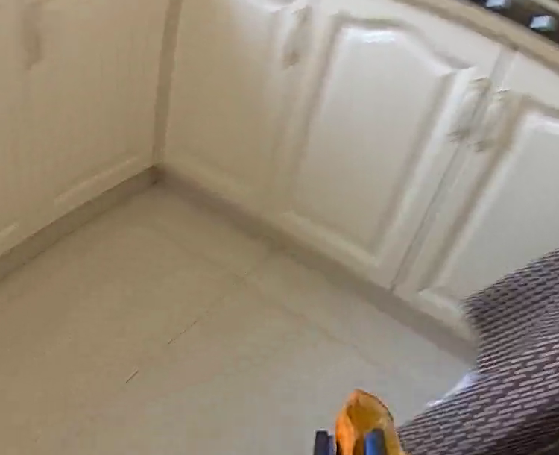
camera range to point (277, 344) (centimeters) ... 103.9
point (41, 28) range from camera (centimeters) ... 80.8
sensor-to-point (40, 299) distance (centimeters) ... 101.9
depth reading for point (556, 282) (centimeters) ... 41.6
point (396, 415) depth estimate (centimeters) ... 92.9
point (24, 68) distance from lens (centimeters) ... 82.6
estimated depth of point (259, 378) (centimeters) ... 95.5
